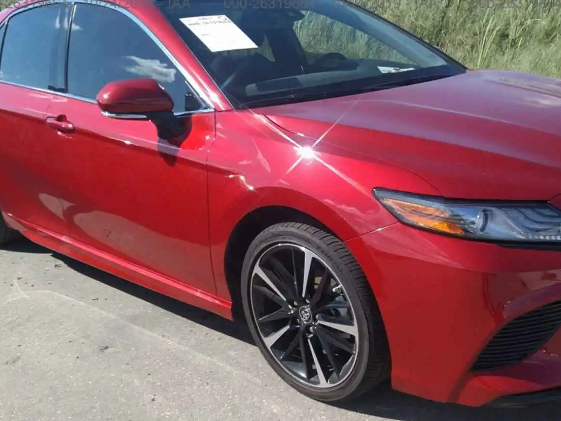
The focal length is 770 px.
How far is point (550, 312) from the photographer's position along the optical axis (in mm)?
2419

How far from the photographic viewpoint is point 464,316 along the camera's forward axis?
8.03 feet

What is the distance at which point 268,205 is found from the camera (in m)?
3.01

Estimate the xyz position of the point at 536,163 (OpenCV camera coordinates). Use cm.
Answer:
(88, -16, 262)

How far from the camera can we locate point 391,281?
2.61m

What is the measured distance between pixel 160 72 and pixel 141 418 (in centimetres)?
152

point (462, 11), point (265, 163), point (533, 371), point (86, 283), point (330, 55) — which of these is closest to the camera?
point (533, 371)

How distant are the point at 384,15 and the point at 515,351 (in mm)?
9507

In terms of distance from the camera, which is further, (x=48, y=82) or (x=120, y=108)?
(x=48, y=82)

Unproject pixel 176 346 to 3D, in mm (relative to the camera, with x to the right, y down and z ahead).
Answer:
(-497, 656, 3726)

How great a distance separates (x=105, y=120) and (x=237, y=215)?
975 millimetres

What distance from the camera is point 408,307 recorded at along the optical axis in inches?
102

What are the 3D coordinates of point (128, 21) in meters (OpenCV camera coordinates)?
(-0.72, -0.90, 3.82)

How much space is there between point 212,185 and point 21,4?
2.44m

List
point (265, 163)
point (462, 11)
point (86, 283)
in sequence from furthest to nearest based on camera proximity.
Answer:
point (462, 11)
point (86, 283)
point (265, 163)

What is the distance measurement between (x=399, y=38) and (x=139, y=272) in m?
1.90

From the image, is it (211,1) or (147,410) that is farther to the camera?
(211,1)

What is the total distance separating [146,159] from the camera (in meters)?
3.50

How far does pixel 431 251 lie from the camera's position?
8.16 ft

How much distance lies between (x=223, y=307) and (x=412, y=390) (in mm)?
1032

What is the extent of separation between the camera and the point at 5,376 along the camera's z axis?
3.61 metres

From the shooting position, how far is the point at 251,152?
307 cm

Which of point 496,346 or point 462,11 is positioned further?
point 462,11
